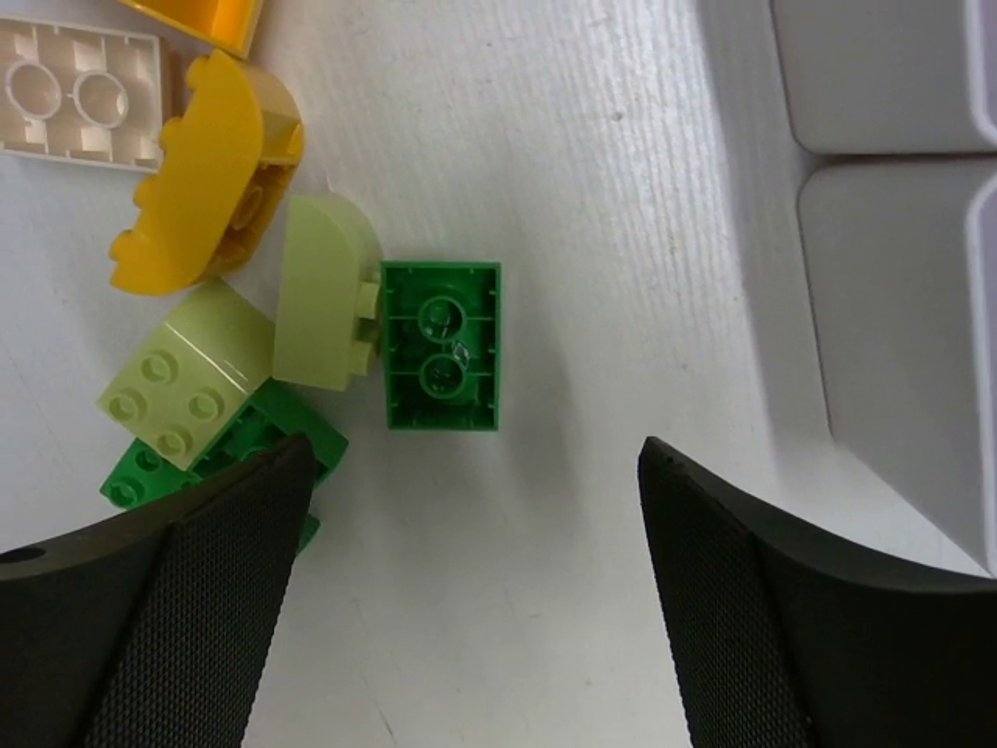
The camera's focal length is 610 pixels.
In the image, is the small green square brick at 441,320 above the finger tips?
Yes.
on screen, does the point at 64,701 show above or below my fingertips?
The point at 64,701 appears below the fingertips in the photo.
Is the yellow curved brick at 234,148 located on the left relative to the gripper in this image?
yes
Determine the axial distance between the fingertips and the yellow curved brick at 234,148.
Looks like 5.0 centimeters.
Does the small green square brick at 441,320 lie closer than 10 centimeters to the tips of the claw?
yes
